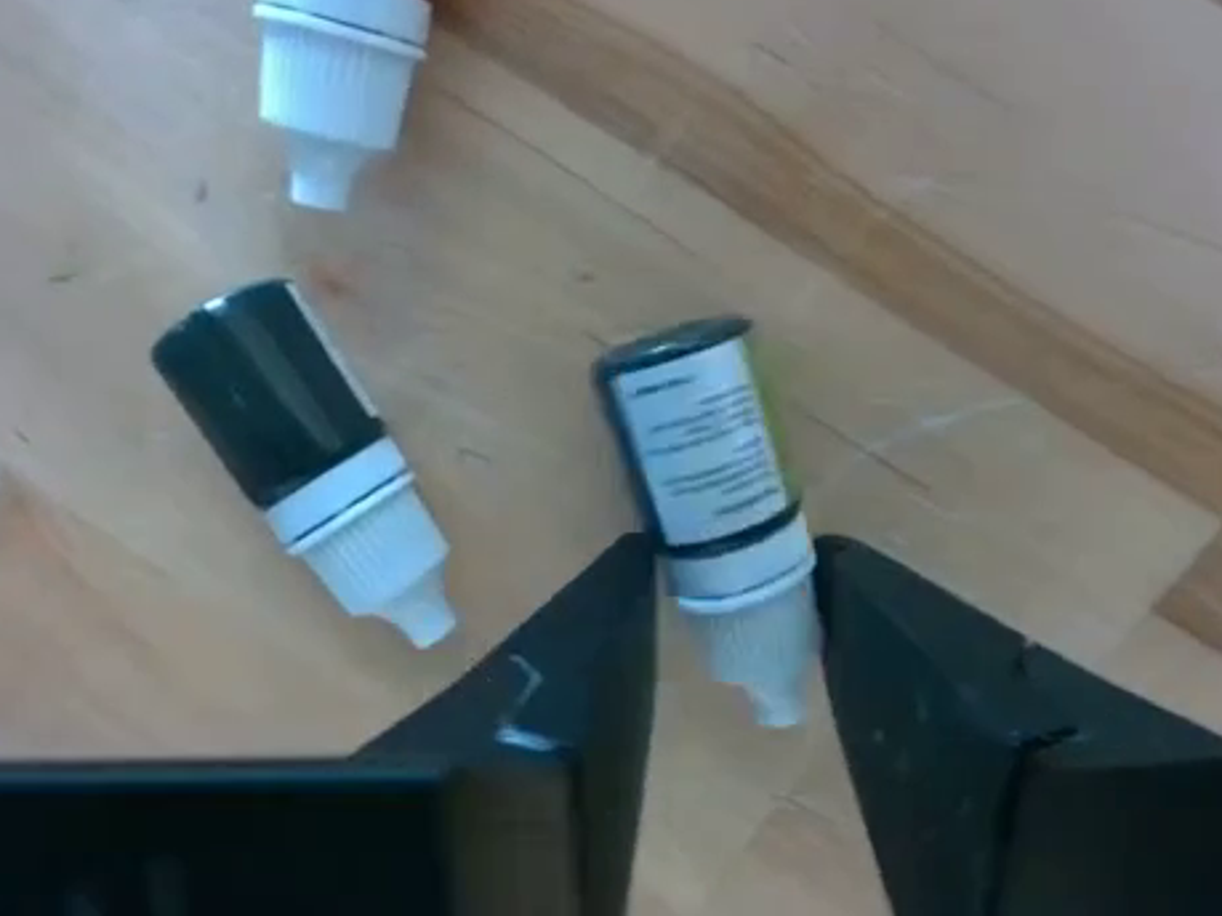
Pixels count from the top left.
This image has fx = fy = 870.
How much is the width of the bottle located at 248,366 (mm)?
Close to 16 millimeters.
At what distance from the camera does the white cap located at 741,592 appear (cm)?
Close to 9.3 centimeters.
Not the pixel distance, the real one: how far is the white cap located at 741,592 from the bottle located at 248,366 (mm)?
Estimated: 61 millimeters.
